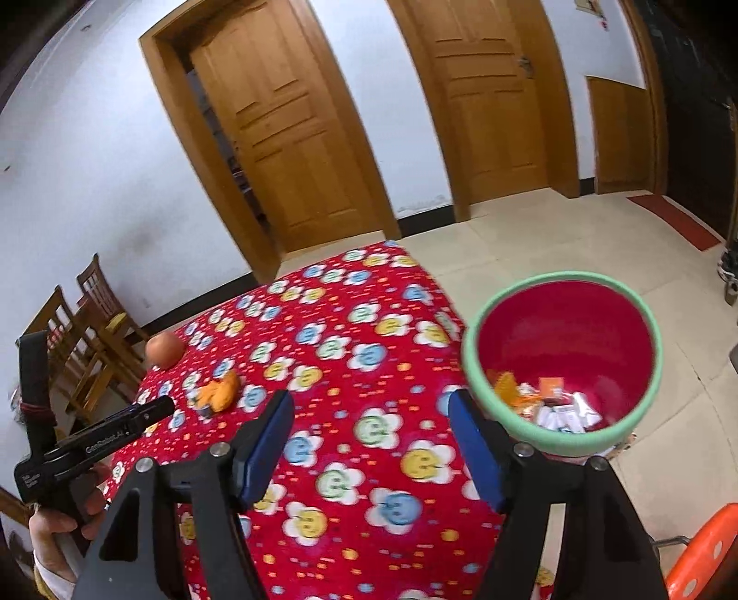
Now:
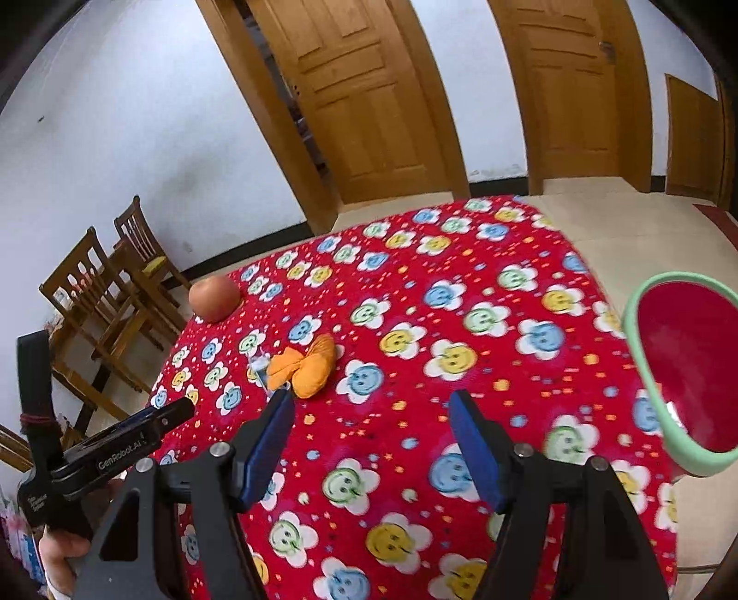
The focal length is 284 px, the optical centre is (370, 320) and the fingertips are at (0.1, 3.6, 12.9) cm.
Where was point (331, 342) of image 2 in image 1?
[234, 374]
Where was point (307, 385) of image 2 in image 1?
[218, 402]
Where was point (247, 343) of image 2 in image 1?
[188, 381]
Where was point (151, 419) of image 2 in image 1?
[134, 413]
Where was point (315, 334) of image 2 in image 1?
[229, 370]
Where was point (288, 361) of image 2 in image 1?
[209, 389]
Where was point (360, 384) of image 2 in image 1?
[252, 399]
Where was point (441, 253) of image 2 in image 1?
[316, 302]
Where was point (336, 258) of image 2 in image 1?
[247, 313]
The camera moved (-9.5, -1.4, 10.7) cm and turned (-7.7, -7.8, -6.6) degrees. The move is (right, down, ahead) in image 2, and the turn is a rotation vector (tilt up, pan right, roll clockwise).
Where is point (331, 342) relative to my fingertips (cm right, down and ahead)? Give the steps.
In image 1: (234, 374)
Lens distortion: too large to triangulate
Estimated depth ~ 23.6 cm
Right of the camera = (x - centre x) * depth / focal length = (331 - 370) * 23.6 / 284 = -3.2 cm
Down from the camera = (y - centre y) * depth / focal length = (342 - 320) * 23.6 / 284 = 1.8 cm
From the fingertips = (right, down, depth) - fingertips = (-3.2, 1.8, 23.6) - (0.1, 3.6, 12.9) = (-3.3, -1.8, 10.7) cm
Between the fingers? no
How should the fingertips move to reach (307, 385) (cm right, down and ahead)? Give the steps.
In image 1: (218, 402)
Lens distortion: too large to triangulate
Estimated depth ~ 21.3 cm
Right of the camera = (x - centre x) * depth / focal length = (307 - 370) * 21.3 / 284 = -4.7 cm
Down from the camera = (y - centre y) * depth / focal length = (385 - 320) * 21.3 / 284 = 4.9 cm
From the fingertips = (right, down, depth) - fingertips = (-4.7, 4.9, 21.3) - (0.1, 3.6, 12.9) = (-4.8, 1.3, 8.4) cm
Between the fingers? no
